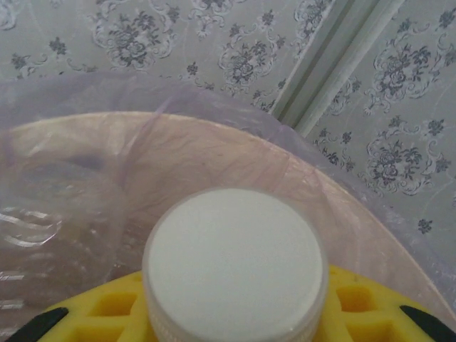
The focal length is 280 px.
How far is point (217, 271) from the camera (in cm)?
6.0
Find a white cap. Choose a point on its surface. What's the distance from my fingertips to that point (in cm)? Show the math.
Where the fingertips would meet: pixel (232, 276), depth ≈ 9.3 cm
White cap: pixel (235, 266), depth ≈ 6.1 cm
Forward = object depth - fingertip depth = 6.1 - 9.3 = -3.2 cm
Right of the fingertips ≈ 0.0 cm
Down from the fingertips ≈ -1.5 cm
Straight-line distance = sqrt(forward^2 + right^2 + down^2) = sqrt((-3.2)^2 + 0.0^2 + (-1.5)^2) = 3.5 cm
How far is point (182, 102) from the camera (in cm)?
17.0
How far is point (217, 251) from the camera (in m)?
0.06
